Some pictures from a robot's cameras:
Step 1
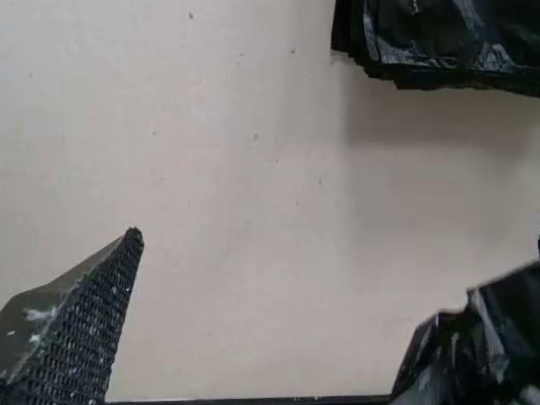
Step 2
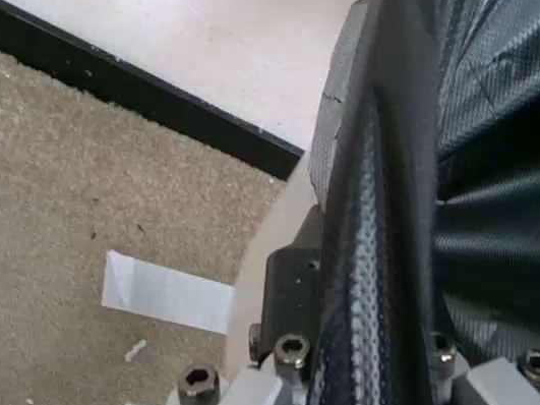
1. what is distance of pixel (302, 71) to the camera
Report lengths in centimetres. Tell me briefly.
Approximately 63.4 cm.
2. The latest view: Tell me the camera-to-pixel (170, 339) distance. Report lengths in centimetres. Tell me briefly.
Around 56.9 cm.
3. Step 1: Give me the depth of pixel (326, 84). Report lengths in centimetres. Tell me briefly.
The depth is 54.2 cm.
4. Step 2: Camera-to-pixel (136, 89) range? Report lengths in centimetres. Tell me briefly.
Maybe 63.5 cm.
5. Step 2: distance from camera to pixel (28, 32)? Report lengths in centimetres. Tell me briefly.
Its depth is about 57.5 cm.
